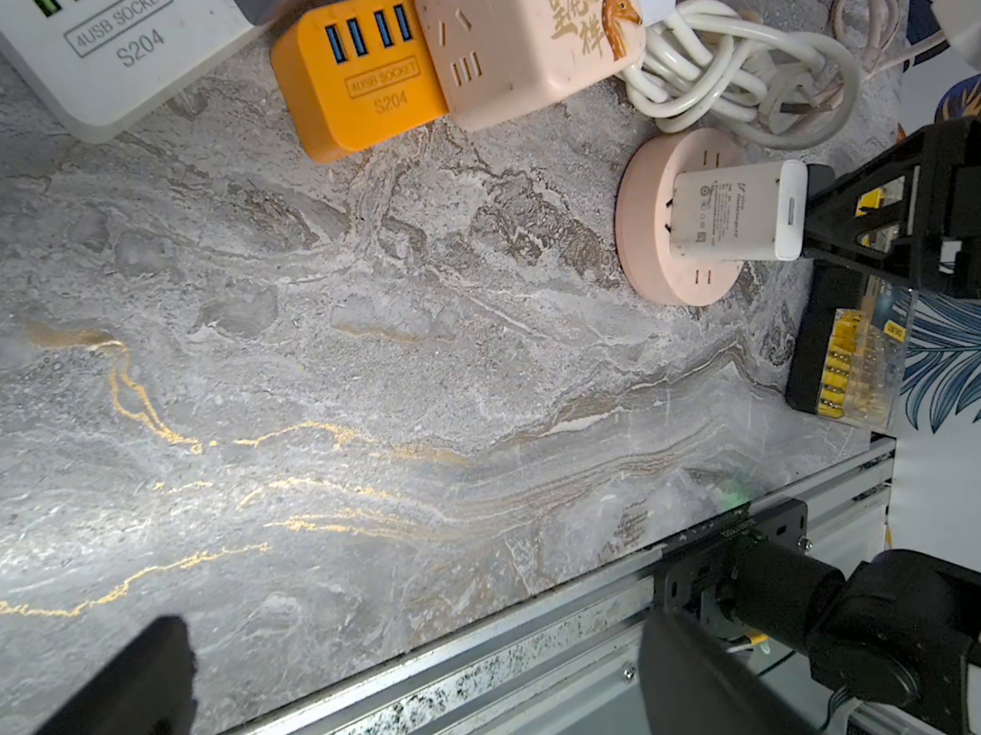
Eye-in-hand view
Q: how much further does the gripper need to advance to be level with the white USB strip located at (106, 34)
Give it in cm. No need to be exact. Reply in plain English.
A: Looking down the gripper's axis, the fingertips are behind the white USB strip located at (106, 34) by 13 cm.
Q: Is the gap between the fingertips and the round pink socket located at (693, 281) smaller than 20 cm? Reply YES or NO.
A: NO
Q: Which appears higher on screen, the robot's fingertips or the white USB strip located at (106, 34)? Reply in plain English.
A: The white USB strip located at (106, 34) is higher in the frame.
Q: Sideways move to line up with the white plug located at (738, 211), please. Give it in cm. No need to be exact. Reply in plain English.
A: The side-to-side move that centers the gripper on the white plug located at (738, 211) is 17 cm to the right.
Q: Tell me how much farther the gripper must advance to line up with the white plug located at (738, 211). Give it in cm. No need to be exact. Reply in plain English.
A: The fingertips would draw even with the white plug located at (738, 211) after a forward move of 23 cm.
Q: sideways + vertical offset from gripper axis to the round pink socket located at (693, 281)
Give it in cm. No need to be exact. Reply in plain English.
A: Aligning the claw with the round pink socket located at (693, 281) in the gripper frame takes 17 cm to the right and 4 cm down.
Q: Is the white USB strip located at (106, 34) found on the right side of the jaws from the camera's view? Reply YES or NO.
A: NO
